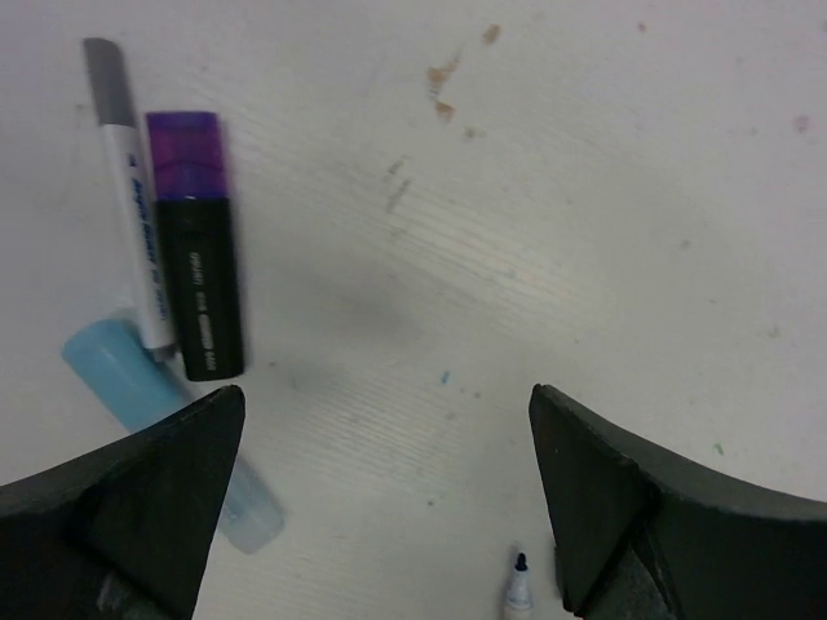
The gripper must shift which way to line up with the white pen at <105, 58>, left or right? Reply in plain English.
Going by the photo, left.
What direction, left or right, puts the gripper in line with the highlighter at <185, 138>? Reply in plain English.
Pretty sure it's left.
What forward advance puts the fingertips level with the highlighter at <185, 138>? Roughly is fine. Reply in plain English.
Approximately 0.09 meters.
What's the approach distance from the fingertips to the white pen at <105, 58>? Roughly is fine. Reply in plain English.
Approx. 0.11 meters.
